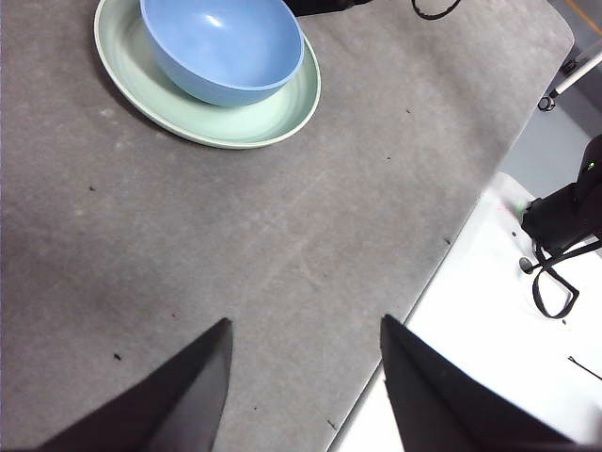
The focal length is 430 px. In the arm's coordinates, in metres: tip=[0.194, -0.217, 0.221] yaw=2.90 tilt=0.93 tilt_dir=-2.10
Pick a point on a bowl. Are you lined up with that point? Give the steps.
Bowl: pixel (223, 48)
Where the gripper would land if lowered straight down: (205, 410)
Gap right in the picture ~ -0.021 m (as if seen from straight overhead; perspective puts the point's pixel right of the landing spot)
Gap up in the picture ~ 0.321 m
Picture right, in the arm's axes = (cos(yaw), sin(yaw)) = (cos(2.90), sin(2.90)) = (-0.971, 0.239)
Picture up, in the arm's axes = (-sin(yaw), cos(yaw)) = (-0.239, -0.971)
Move = gap right * picture right + gap up * picture up = -0.021 * (-0.971, 0.239) + 0.321 * (-0.239, -0.971) = (-0.056, -0.317) m
New position = tip + move = (0.194, -0.217) + (-0.056, -0.317) = (0.138, -0.534) m
Distance to move = sqrt((-0.056)**2 + (-0.317)**2) = 0.322 m
Lined up (within 0.02 m)? 0.322 >= 0.02, so no
